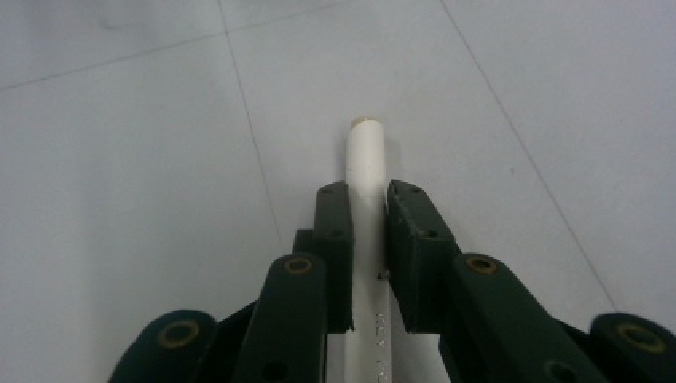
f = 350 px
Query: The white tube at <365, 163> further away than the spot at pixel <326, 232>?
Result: yes
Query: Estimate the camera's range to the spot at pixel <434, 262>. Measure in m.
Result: 0.069 m, roughly.
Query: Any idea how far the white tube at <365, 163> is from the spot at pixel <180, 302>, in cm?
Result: That's roughly 7.2 cm.
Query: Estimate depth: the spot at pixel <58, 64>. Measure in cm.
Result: It's 14.0 cm away.
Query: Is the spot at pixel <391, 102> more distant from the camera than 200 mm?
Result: no
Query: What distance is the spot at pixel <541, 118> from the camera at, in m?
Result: Its depth is about 0.129 m.
